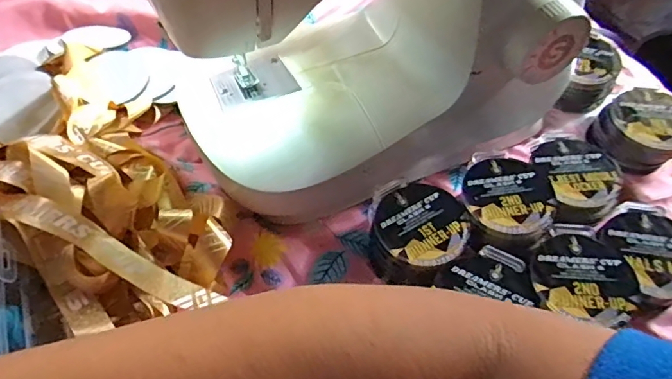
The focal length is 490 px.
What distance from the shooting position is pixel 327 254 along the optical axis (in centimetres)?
41.7

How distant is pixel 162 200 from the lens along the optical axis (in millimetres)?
432

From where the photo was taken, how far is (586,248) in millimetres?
393

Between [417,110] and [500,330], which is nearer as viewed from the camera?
[500,330]

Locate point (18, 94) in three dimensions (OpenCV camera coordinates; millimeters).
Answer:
(-308, -92, 457)

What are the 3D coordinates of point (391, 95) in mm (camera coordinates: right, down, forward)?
(47, -81, 426)

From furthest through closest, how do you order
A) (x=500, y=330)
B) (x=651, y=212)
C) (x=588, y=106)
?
(x=588, y=106) > (x=651, y=212) > (x=500, y=330)

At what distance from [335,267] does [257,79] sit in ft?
0.58

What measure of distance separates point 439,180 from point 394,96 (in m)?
0.10

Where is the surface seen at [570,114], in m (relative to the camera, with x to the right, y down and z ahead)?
(0.248, -0.080, 0.540)

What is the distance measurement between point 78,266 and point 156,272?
0.06 m

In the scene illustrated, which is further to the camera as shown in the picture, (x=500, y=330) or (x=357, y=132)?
(x=357, y=132)

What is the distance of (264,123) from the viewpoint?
1.340 feet

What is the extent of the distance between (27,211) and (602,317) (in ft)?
1.41

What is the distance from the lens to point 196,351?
0.15 meters

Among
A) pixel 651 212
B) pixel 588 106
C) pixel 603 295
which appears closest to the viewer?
pixel 603 295

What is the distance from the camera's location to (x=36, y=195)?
0.36m

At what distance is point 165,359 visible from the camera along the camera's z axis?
147 millimetres

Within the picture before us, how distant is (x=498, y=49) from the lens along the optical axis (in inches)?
16.19

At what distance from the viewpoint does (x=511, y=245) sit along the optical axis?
1.285 ft

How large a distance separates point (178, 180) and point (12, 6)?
0.38 meters

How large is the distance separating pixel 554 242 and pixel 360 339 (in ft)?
0.91
